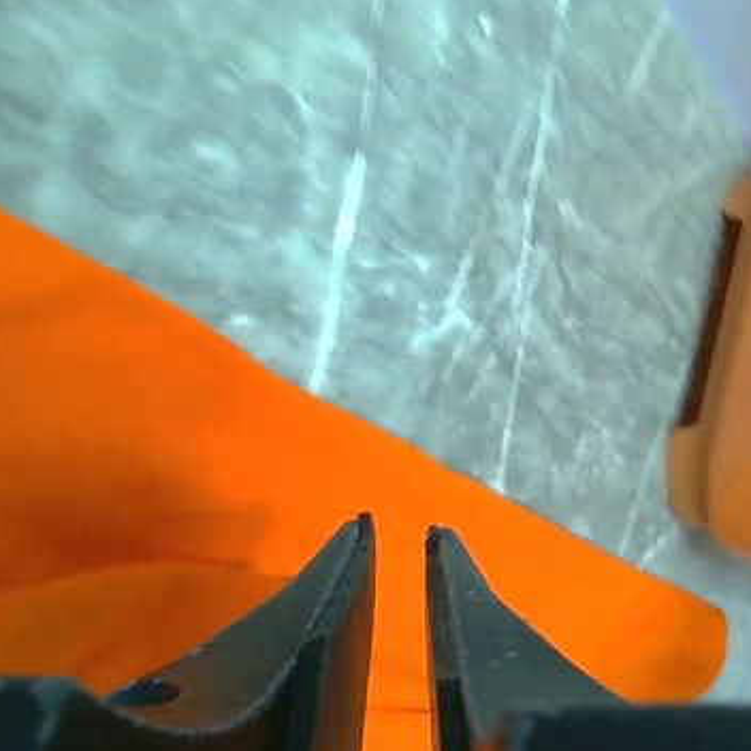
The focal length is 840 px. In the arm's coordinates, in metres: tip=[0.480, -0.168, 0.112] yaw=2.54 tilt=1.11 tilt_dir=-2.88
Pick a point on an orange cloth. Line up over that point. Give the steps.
Orange cloth: pixel (20, 470)
Where the gripper would land: (129, 485)
Gap right in the picture ~ -0.026 m
Gap up in the picture ~ 0.006 m
Picture right, in the arm's axes = (cos(yaw), sin(yaw)) = (cos(2.54), sin(2.54)) = (-0.824, 0.566)
Picture up, in the arm's axes = (-sin(yaw), cos(yaw)) = (-0.566, -0.824)
Move = gap right * picture right + gap up * picture up = -0.026 * (-0.824, 0.566) + 0.006 * (-0.566, -0.824) = (0.018, -0.020) m
New position = tip + move = (0.480, -0.168) + (0.018, -0.020) = (0.498, -0.188) m
Length of the move = sqrt(0.018**2 + (-0.020)**2) = 0.027 m
Already lined up (within 0.02 m)? 0.027 >= 0.02, so no
